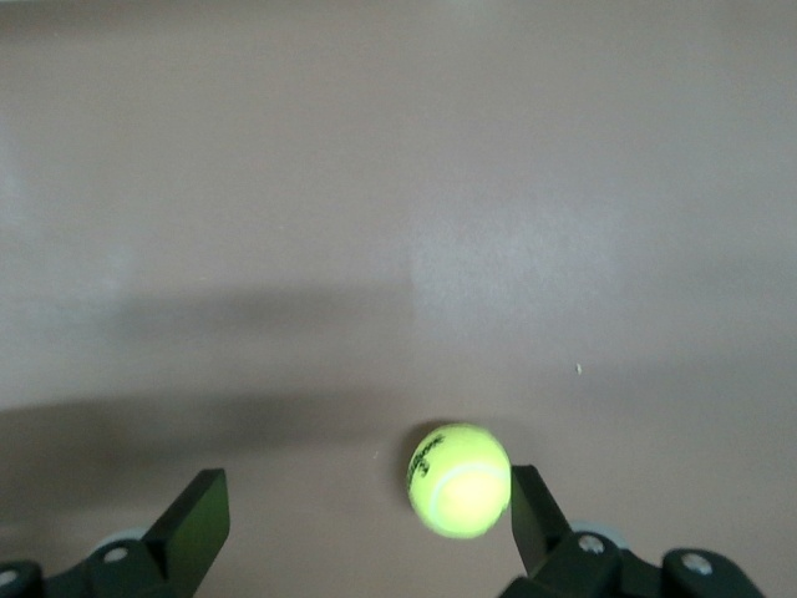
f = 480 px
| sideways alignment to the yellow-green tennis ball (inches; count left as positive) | -1.9 |
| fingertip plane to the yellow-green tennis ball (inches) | 4.8 |
